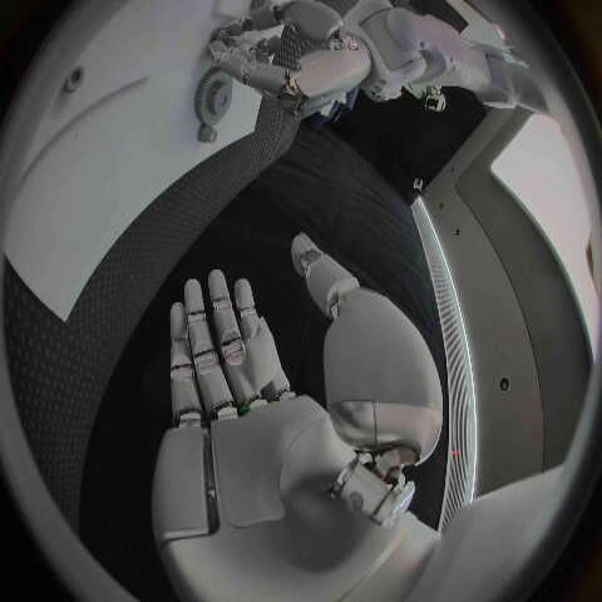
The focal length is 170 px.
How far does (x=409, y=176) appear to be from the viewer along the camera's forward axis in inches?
48.93

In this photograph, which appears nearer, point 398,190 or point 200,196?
point 200,196

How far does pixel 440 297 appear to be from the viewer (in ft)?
3.441

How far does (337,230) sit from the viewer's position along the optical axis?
0.887 m

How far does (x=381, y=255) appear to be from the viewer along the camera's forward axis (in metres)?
0.961

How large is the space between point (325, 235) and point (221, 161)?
672 mm

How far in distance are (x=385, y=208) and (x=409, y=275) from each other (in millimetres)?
469

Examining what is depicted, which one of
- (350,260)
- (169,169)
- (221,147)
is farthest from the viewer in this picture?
(350,260)

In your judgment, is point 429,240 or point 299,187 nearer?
point 299,187

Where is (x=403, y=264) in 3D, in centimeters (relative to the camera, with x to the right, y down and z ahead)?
(74.0, -20.2, 102.4)

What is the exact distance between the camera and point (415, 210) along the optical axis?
1364 mm

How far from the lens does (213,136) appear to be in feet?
0.512

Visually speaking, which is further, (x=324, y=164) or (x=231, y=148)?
(x=324, y=164)

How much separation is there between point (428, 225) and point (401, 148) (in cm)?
61.0

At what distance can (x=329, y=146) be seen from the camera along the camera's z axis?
1177 mm

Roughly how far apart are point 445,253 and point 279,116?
4.830ft

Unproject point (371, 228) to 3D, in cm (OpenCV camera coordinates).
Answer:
(49.3, -37.3, 100.3)

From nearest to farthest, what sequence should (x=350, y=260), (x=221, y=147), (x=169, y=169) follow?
(x=169, y=169)
(x=221, y=147)
(x=350, y=260)

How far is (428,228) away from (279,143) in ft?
4.901

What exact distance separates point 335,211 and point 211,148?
0.855 meters

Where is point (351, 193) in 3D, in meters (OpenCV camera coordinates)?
(0.384, -0.590, 1.046)

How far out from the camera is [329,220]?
0.887m

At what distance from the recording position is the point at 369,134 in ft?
3.793
